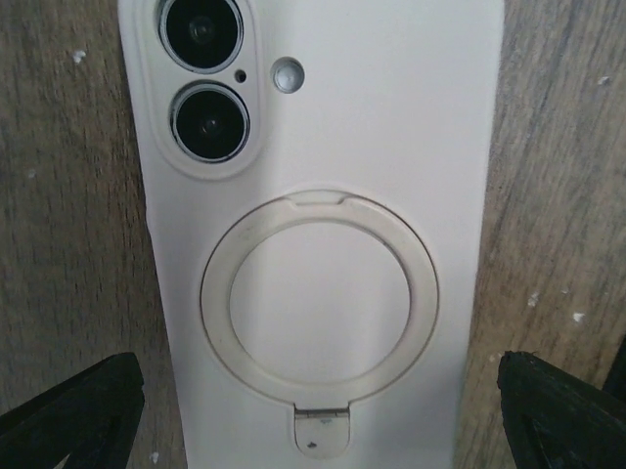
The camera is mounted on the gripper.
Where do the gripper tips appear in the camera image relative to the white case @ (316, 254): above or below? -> below
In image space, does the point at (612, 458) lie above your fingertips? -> no
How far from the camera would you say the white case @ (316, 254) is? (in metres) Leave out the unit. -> 0.087
